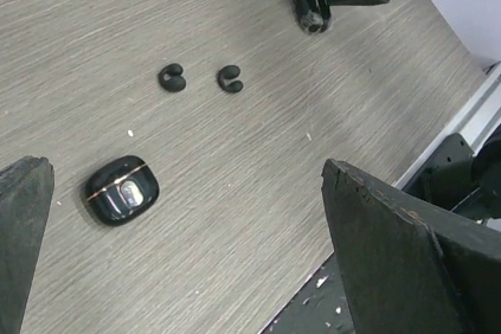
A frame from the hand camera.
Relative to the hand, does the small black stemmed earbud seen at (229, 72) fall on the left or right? Right
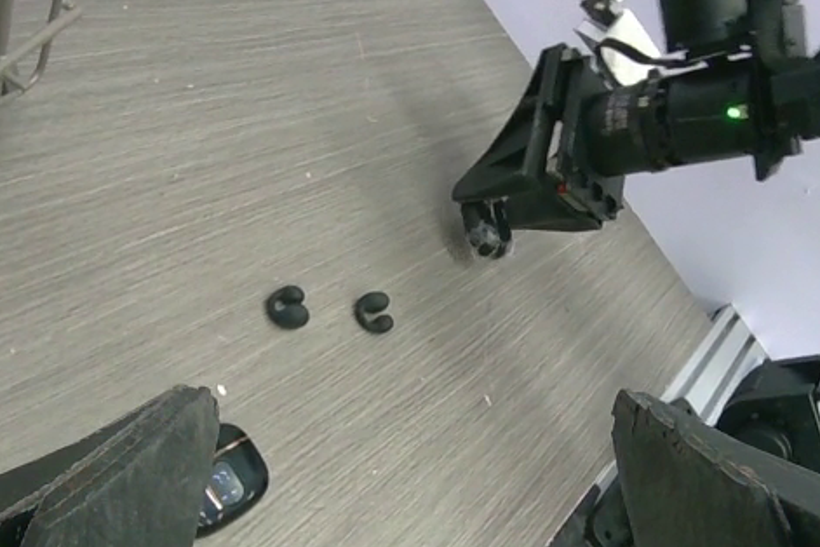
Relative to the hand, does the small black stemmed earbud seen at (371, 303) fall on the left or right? Left
